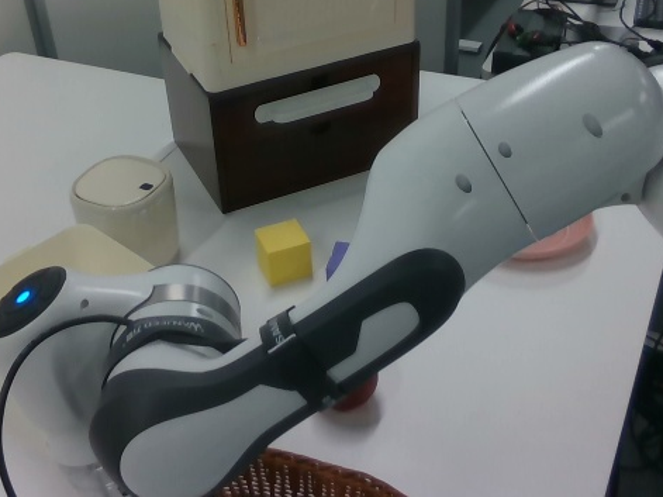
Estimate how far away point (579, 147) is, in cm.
51.5
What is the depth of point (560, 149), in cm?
51.6
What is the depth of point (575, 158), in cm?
51.6
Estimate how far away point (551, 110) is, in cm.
51.9
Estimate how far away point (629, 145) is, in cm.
51.7
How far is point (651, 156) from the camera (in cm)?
52.8
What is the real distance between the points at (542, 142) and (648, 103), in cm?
6.7
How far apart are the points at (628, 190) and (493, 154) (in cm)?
11.2
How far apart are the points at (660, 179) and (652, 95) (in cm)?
6.1
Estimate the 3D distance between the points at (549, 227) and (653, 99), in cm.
9.9
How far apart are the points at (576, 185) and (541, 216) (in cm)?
2.8
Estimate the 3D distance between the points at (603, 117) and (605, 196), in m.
0.056
